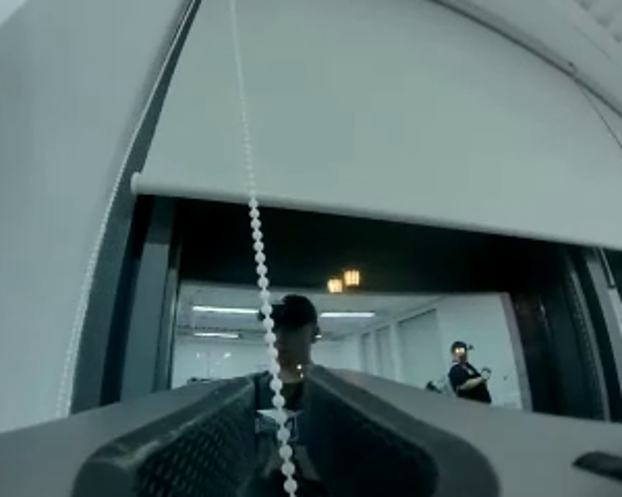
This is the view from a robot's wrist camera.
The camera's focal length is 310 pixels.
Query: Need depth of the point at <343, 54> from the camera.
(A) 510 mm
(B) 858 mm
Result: (A)
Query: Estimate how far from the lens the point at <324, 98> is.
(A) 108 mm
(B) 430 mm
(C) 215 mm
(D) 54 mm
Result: (B)
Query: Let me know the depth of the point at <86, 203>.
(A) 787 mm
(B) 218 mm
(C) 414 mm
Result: (B)
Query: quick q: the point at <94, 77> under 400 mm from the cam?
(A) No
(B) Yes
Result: (B)
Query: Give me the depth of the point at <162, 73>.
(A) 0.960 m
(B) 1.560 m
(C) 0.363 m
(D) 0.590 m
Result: (C)
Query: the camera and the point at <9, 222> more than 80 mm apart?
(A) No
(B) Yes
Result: (B)
